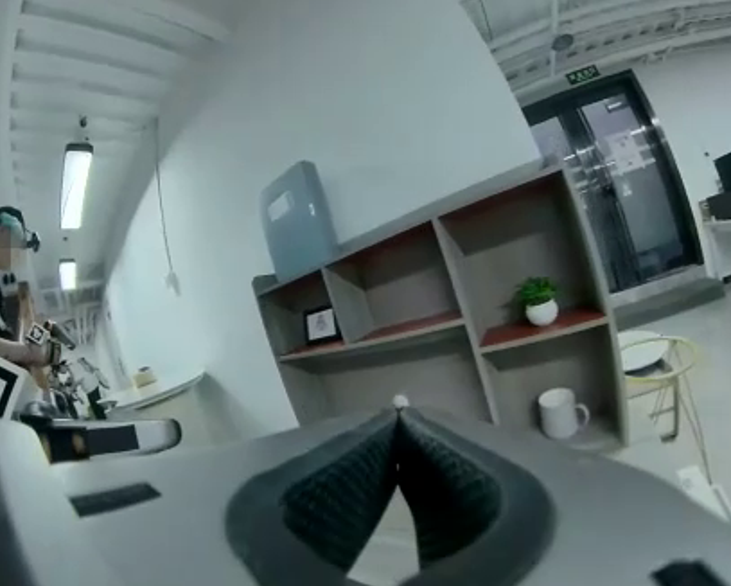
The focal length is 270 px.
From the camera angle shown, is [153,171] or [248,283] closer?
[248,283]

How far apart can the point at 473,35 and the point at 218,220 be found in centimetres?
128.9

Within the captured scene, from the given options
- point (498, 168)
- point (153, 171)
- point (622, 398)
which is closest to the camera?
point (622, 398)

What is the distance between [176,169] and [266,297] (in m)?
1.338

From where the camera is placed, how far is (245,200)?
43.29 inches

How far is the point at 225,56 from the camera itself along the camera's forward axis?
110.7cm

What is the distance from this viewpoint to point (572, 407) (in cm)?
48.4

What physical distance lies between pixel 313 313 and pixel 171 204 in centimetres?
145.3

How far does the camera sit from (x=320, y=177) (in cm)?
84.7

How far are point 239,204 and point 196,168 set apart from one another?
542 mm

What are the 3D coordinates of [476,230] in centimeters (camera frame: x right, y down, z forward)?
(25.5, -14.2, 57.9)

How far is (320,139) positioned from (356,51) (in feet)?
1.058

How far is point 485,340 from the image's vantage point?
20.95 inches

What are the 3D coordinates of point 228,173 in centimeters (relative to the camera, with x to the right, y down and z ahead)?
(-65.0, -54.7, 115.0)

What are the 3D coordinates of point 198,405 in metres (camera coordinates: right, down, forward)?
(-0.916, 0.615, 1.339)

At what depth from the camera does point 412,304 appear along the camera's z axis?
72.1 cm

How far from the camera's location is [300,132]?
0.869 meters

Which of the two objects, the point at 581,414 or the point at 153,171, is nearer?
the point at 581,414

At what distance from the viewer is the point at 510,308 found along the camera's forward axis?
0.566 meters

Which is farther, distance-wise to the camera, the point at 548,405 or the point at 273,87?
the point at 273,87

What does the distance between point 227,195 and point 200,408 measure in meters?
1.125

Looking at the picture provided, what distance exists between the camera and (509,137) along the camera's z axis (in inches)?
20.83

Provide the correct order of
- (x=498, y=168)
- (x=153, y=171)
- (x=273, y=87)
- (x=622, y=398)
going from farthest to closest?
(x=153, y=171)
(x=273, y=87)
(x=498, y=168)
(x=622, y=398)
